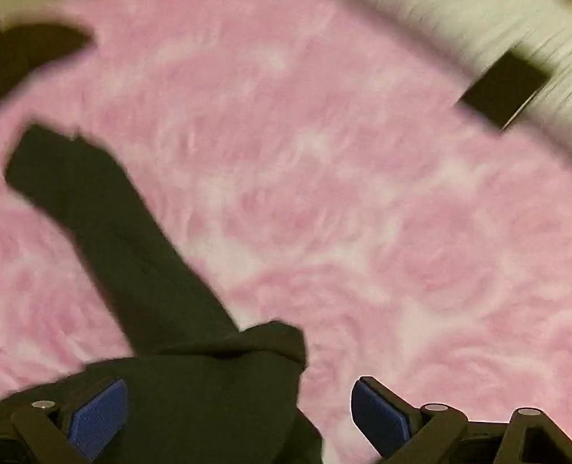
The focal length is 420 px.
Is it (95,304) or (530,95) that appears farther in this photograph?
(530,95)

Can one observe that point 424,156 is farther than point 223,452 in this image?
Yes

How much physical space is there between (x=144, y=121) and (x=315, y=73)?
0.222 m

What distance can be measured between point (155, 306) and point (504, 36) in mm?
596

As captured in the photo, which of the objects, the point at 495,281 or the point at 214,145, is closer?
the point at 495,281

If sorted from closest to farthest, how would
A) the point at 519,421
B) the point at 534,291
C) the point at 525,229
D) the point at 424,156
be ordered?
the point at 519,421 < the point at 534,291 < the point at 525,229 < the point at 424,156

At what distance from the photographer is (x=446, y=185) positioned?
1.286 ft

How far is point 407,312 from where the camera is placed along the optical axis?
29.3cm

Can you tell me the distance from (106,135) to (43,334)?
22.0cm

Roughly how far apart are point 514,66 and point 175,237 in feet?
1.673

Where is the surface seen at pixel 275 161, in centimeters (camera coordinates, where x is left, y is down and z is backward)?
(0.9, -6.4, -38.4)

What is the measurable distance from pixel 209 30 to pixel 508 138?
42.5cm

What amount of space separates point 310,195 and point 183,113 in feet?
0.547

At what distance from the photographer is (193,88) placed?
1.489 ft

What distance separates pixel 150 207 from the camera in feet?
1.085

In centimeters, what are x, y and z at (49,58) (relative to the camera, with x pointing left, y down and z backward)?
(29.7, -24.0, -46.3)

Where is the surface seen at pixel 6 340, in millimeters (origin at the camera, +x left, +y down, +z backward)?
(184, 67, -230)

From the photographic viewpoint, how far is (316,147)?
40.5 cm

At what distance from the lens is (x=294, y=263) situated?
0.310 meters

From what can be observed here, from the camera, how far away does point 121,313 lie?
0.257m

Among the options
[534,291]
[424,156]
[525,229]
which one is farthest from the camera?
[424,156]

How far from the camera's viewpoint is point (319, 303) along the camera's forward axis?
0.290 m

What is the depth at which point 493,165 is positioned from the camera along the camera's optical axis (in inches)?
16.80
